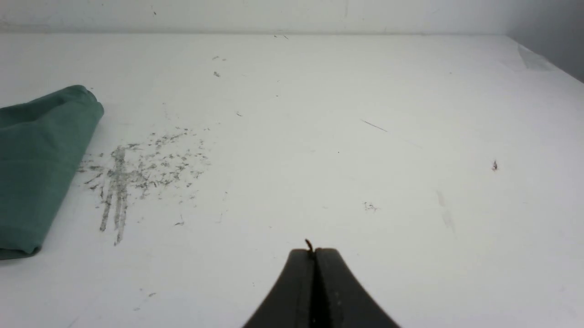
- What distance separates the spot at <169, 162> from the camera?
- Approx. 40.5 cm.
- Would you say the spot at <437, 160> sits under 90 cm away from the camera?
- Yep.
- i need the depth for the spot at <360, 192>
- Approx. 38.3 cm.
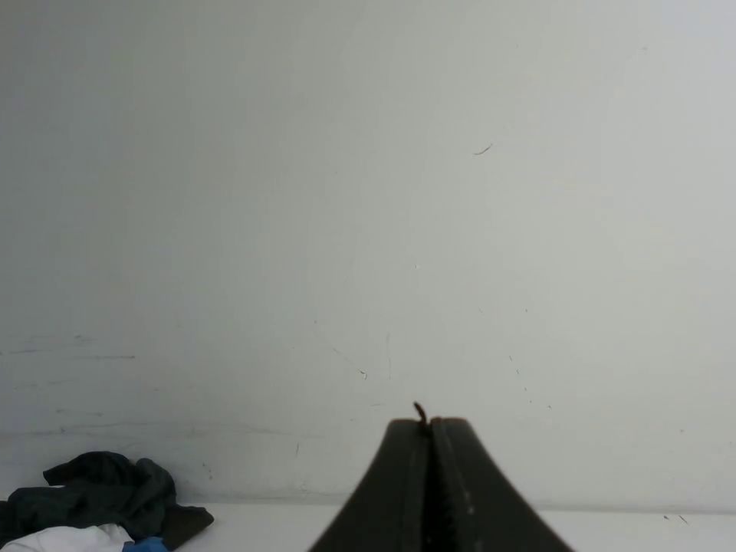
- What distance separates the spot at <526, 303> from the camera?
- Approx. 80.8 cm.
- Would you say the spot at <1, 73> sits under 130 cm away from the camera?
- Yep.
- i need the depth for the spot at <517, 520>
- Approx. 8.1 cm.
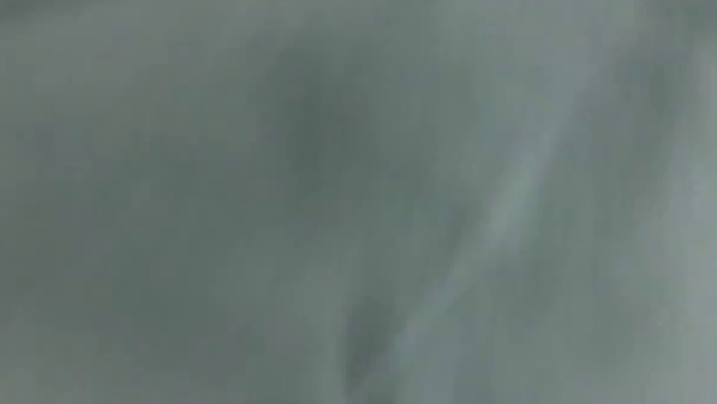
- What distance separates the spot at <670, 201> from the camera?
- Approx. 12.7 cm.
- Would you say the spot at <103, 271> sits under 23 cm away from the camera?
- Yep.
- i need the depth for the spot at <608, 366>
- Approx. 13.2 cm.
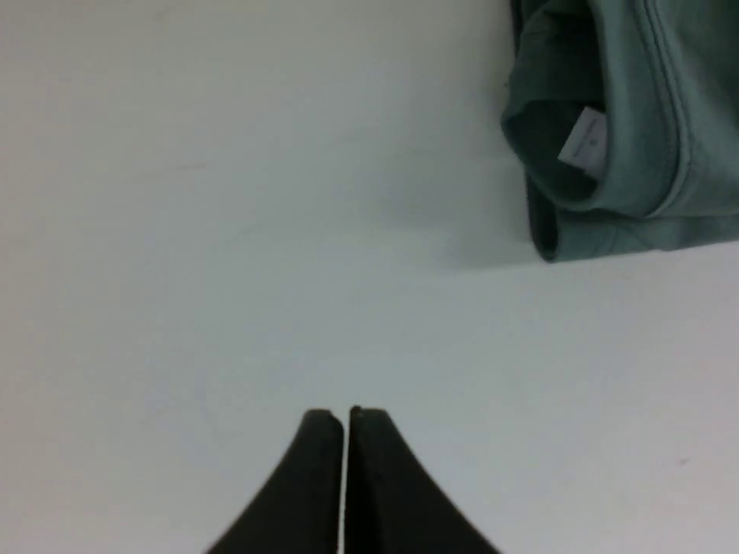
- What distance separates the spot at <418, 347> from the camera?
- Approx. 28.4 cm.
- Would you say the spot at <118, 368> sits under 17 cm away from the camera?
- Nope.
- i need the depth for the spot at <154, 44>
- Approx. 26.7 cm.
